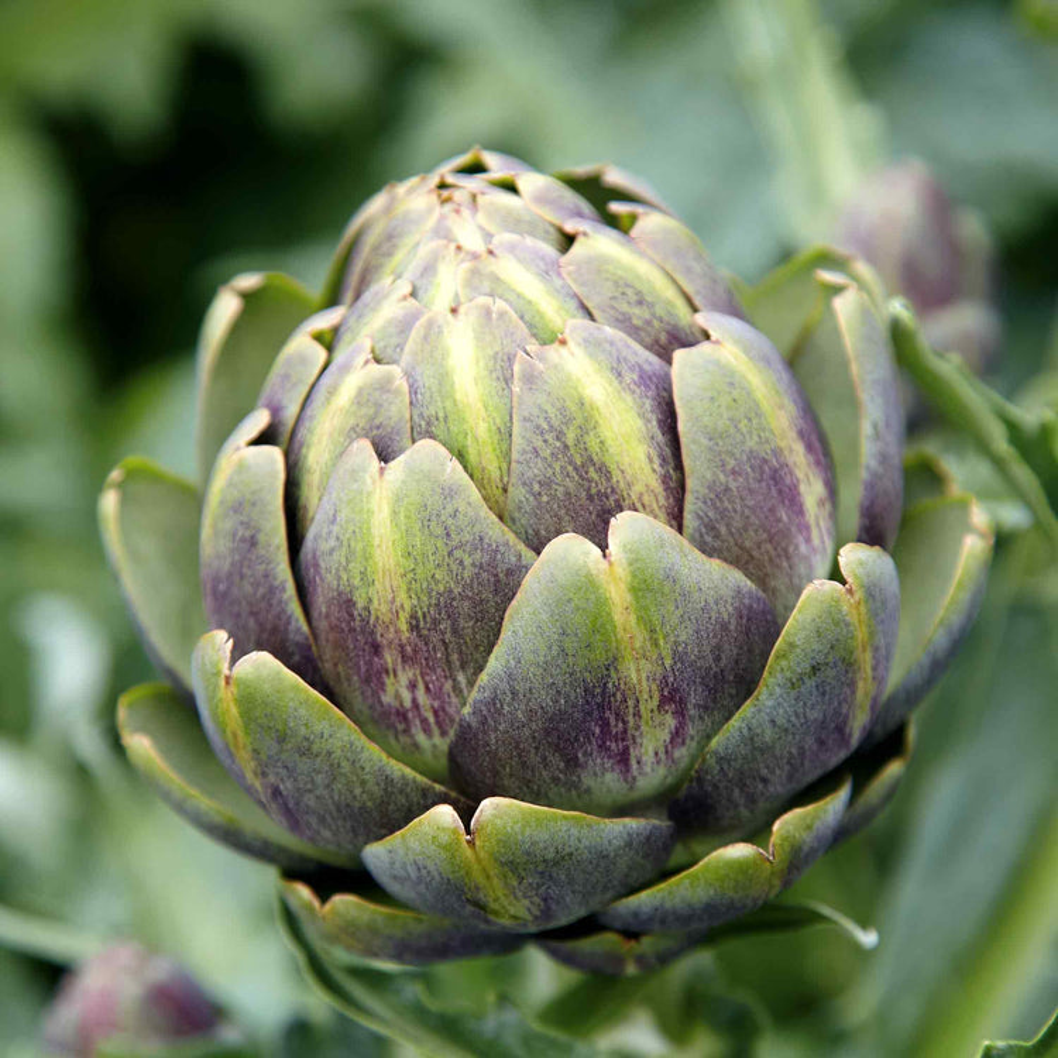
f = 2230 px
In terms of distance to the camera, between pixel x=831, y=876 and pixel x=730, y=683 the larger belongs to pixel x=831, y=876.
In the real scene, pixel x=1019, y=745 and the artichoke at x=538, y=573 are separated by 11.6 cm, point to point.
Pixel x=730, y=683 and pixel x=831, y=876 sit about 9.1 cm from each other.
From where the picture was taken, the artichoke at x=538, y=573 is about 24.2 cm away.
Depth-wise, of pixel x=281, y=711 and pixel x=1019, y=745, the nearer is pixel x=281, y=711.
